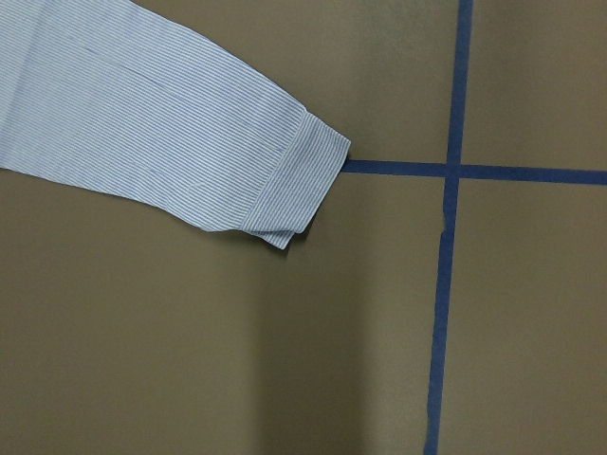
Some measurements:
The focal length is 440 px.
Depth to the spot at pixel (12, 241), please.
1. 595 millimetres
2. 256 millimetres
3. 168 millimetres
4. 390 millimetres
4. 390 millimetres
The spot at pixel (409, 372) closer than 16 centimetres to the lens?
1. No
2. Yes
1. No
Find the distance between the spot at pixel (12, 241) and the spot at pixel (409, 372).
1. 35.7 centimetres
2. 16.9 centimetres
1. 35.7 centimetres
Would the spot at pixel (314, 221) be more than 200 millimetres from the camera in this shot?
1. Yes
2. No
1. Yes
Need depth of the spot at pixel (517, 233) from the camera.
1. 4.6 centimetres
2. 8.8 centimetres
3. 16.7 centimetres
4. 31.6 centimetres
4. 31.6 centimetres
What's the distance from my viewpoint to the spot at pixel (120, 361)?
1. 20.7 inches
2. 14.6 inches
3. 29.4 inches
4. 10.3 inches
2. 14.6 inches
